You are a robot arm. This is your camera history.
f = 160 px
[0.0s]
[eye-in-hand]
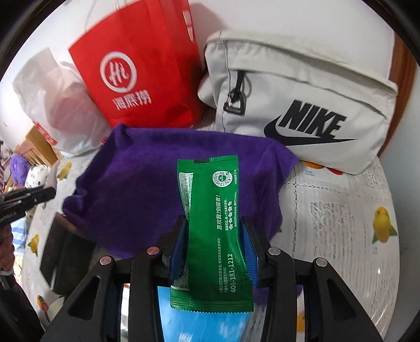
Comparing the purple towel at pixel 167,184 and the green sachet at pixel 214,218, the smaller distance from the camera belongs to the green sachet.
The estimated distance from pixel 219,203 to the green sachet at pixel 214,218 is 13 mm.
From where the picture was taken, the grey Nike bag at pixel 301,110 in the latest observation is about 172 mm away.
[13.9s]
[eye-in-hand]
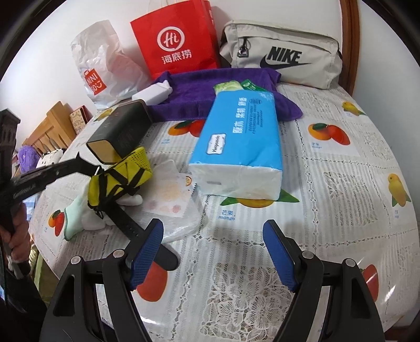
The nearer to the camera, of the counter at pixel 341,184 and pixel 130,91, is the counter at pixel 341,184.
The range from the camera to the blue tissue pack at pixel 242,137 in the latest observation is 153 mm.
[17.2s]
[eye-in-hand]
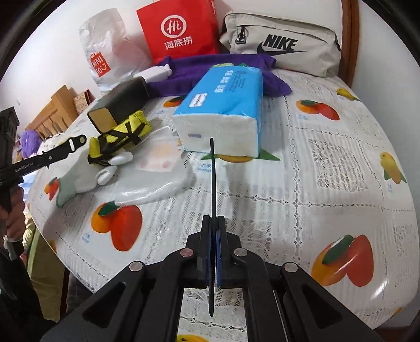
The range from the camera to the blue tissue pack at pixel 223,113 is 142 mm.
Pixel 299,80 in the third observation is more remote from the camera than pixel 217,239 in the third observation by 202 mm.
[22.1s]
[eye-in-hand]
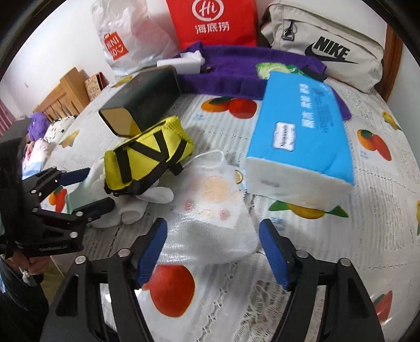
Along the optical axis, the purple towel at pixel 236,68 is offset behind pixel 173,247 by 154 mm.
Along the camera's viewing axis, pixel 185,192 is 162 mm out.
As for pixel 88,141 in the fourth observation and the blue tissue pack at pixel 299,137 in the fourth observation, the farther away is pixel 88,141 in the fourth observation.
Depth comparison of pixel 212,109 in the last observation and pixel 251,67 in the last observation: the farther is pixel 251,67 in the last observation.
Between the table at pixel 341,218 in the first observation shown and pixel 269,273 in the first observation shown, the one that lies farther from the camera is the table at pixel 341,218 in the first observation shown.
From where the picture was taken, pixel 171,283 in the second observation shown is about 134 mm away.
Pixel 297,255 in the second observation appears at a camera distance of 70 mm.
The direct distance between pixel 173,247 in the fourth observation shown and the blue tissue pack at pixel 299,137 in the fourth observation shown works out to 140 mm.
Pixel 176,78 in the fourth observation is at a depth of 229 mm.
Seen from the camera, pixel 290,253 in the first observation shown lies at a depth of 164 mm.
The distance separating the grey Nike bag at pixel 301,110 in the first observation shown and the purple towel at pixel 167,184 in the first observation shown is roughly 218 mm.
